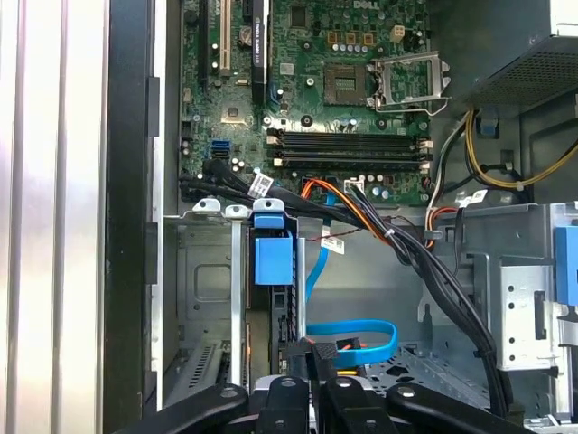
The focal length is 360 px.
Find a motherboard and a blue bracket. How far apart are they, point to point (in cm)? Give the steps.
Motherboard: at (302, 89), depth: about 34.9 cm
Blue bracket: at (564, 234), depth: about 20.5 cm
Difference in the image plane: about 20.0 cm
Depth difference = 34.9 - 20.5 = 14.4 cm
Total distance = sqrt(difference in the image plane^2 + depth difference^2) = sqrt(20.0^2 + 14.4^2) = 24.6 cm
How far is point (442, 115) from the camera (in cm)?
36.7
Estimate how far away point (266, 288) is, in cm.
20.4
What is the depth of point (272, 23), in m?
0.35
